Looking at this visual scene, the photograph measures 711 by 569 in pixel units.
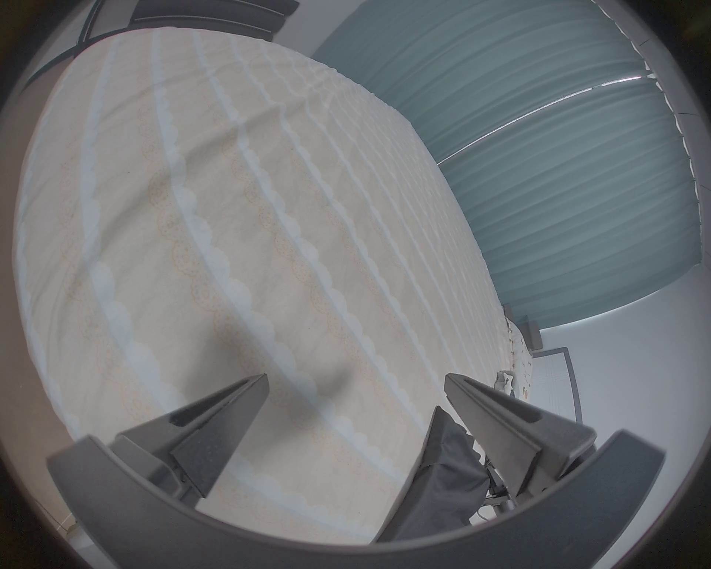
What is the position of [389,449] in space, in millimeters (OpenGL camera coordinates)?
(39, -185, -172)

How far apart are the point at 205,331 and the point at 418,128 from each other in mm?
1705

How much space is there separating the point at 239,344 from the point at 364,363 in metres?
0.119

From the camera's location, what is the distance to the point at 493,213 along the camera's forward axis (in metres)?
1.192

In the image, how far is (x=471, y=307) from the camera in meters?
0.533

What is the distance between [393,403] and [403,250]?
0.735 ft

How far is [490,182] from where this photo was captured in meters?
1.100

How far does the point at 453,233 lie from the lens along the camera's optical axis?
627mm

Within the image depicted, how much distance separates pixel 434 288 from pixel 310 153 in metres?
0.311

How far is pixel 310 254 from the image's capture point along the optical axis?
0.177 m

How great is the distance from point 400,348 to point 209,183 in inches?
10.32

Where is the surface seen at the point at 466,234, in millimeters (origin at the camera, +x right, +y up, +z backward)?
(539, 244, -836)

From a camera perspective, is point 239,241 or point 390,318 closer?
point 239,241

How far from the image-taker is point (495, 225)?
1226 millimetres

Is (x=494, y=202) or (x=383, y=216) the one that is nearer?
(x=383, y=216)

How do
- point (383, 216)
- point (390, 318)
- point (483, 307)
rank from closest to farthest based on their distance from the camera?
1. point (390, 318)
2. point (383, 216)
3. point (483, 307)

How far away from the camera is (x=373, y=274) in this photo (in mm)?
235

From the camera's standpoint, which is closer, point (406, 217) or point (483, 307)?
point (406, 217)

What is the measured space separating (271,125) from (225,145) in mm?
80

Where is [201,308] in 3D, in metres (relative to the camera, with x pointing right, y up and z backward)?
(-0.099, -0.016, -0.103)

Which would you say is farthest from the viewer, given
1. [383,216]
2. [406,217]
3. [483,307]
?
[483,307]

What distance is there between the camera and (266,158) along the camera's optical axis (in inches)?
6.60

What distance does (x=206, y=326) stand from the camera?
4.04 inches
